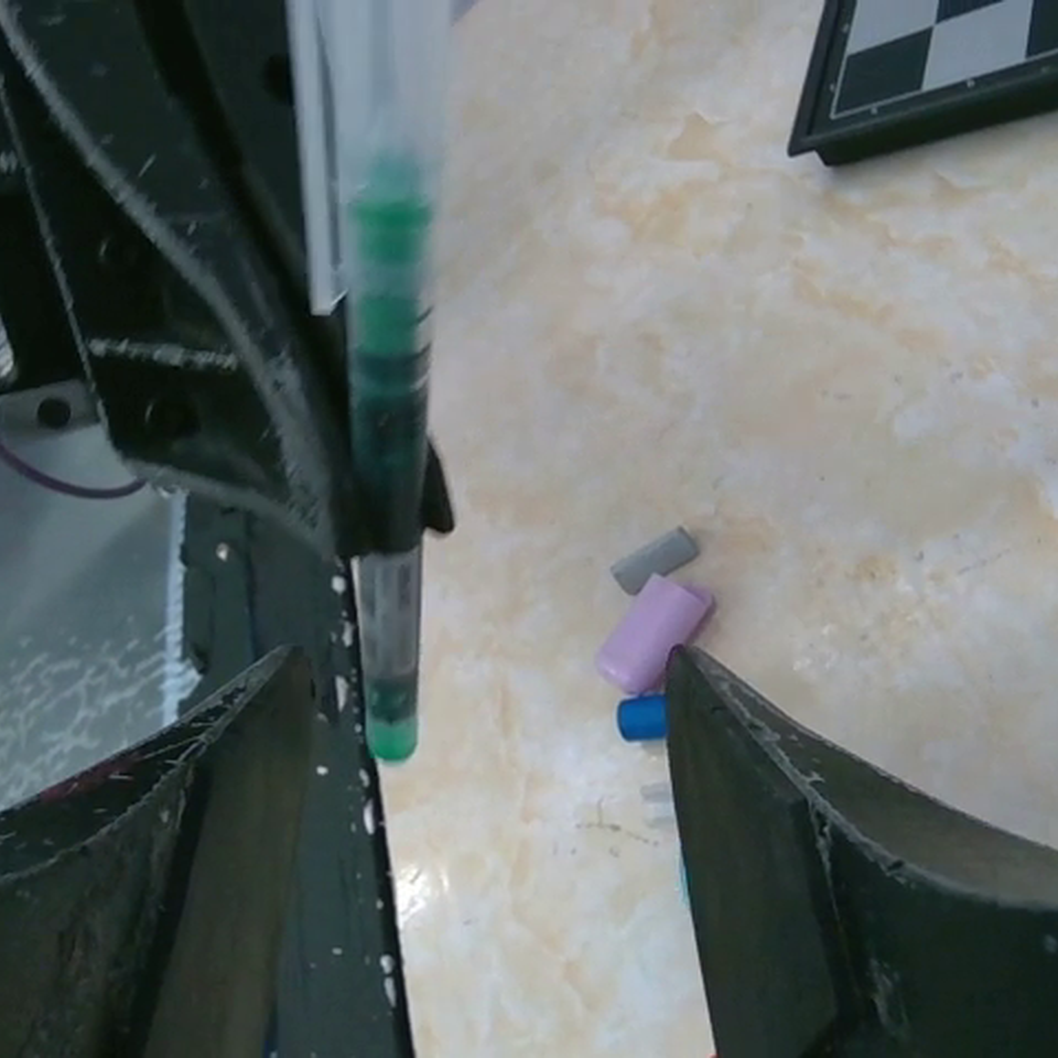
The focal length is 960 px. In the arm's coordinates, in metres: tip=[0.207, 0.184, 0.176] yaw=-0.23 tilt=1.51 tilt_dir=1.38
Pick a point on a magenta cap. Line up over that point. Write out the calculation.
Magenta cap: at (668, 611)
Going straight down, the gripper lands at: (490, 667)
Error right in the image ≈ -0.034 m (measured in the arm's xy plane; from this camera angle, the point appears right of the landing spot)
Error up in the image ≈ 0.098 m
Image right, in the arm's axes = (cos(yaw), sin(yaw)) = (cos(-0.23), sin(-0.23)) = (0.974, -0.228)
Image up, in the arm's axes = (-sin(yaw), cos(yaw)) = (0.228, 0.974)
Move = error right × image right + error up × image up = -0.034 × (0.974, -0.228) + 0.098 × (0.228, 0.974) = (-0.011, 0.103) m
New position = tip + move = (0.207, 0.184) + (-0.011, 0.103) = (0.196, 0.287) m
Distance to move = √((-0.011)² + 0.103²) = 0.104 m
Already lined up (within 0.02 m)? 0.104 ≥ 0.02, so no
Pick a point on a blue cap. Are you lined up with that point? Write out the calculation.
Blue cap: at (642, 710)
Going straight down, the gripper lands at: (490, 667)
Error right in the image ≈ -0.049 m (measured in the arm's xy plane; from this camera angle, the point appears right of the landing spot)
Error up in the image ≈ 0.066 m (measured in the arm's xy plane; from this camera angle, the point appears below the landing spot)
Image right, in the arm's axes = (cos(yaw), sin(yaw)) = (cos(-0.23), sin(-0.23)) = (0.974, -0.228)
Image up, in the arm's axes = (-sin(yaw), cos(yaw)) = (0.228, 0.974)
Move = error right × image right + error up × image up = -0.049 × (0.974, -0.228) + 0.066 × (0.228, 0.974) = (-0.033, 0.075) m
New position = tip + move = (0.207, 0.184) + (-0.033, 0.075) = (0.174, 0.259) m
Distance to move = √((-0.033)² + 0.075²) = 0.082 m
Lined up (within 0.02 m)? 0.082 ≥ 0.02, so no
